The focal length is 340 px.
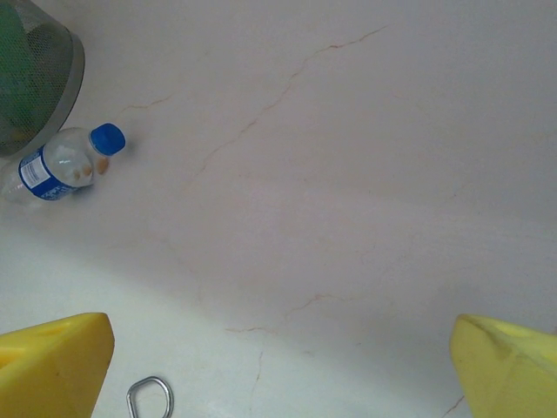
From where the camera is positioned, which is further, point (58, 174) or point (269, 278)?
point (58, 174)

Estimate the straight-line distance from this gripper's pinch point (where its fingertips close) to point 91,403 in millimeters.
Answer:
52

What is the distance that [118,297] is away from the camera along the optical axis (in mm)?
337

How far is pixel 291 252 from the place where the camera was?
0.877ft

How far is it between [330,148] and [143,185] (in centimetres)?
20.4

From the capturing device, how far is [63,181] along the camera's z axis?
35.7cm

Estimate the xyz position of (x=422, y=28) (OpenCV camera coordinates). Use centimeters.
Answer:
(11.3, -14.1, 26.4)

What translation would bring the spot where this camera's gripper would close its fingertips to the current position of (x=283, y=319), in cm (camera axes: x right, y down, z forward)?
(0.3, 4.9, 16.3)

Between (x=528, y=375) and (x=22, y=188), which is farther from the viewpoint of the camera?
(x=22, y=188)

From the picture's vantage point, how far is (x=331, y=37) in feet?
0.983

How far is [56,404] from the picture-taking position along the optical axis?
0.073 meters

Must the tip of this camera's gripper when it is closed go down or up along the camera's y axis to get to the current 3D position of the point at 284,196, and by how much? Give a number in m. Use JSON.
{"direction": "up", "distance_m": 0.044}

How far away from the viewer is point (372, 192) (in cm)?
25.0

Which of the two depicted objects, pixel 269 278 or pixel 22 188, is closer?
pixel 269 278

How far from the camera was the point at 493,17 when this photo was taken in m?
0.241

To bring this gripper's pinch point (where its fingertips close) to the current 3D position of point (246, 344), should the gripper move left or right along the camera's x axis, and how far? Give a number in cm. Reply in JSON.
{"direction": "left", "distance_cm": 2.5}

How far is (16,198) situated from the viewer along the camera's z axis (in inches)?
14.76

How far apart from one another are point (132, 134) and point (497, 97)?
1.154ft

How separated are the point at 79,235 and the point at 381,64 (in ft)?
1.182

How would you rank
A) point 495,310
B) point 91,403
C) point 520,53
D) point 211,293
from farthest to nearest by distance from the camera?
point 211,293 > point 520,53 > point 495,310 > point 91,403

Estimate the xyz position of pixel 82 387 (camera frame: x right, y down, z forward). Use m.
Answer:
(-0.047, 0.044, 0.083)

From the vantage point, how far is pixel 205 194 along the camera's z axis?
319 millimetres

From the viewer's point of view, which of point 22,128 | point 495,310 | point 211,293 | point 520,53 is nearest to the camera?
point 495,310

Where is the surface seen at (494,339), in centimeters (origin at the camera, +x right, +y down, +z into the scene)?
(4.9, 2.9, 7.6)

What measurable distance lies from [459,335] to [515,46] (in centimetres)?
23.1

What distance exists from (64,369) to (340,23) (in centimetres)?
31.7

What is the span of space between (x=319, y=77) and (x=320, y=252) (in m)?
0.151
